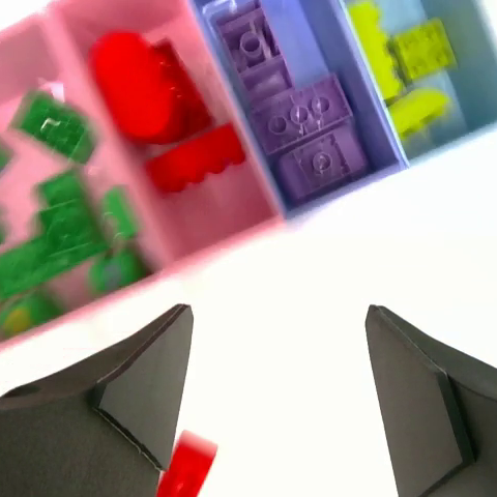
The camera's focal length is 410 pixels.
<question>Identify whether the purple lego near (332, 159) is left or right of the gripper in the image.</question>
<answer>right</answer>
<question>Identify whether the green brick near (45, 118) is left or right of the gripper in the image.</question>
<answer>left</answer>
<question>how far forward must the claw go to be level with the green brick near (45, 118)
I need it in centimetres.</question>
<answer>16.9 centimetres</answer>
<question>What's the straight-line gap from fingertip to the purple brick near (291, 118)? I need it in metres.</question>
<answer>0.167 metres</answer>
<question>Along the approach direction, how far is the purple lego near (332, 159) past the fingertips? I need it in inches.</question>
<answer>5.9 inches</answer>
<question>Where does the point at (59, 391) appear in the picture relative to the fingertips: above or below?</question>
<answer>below</answer>
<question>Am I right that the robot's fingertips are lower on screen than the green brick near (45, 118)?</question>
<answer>yes</answer>
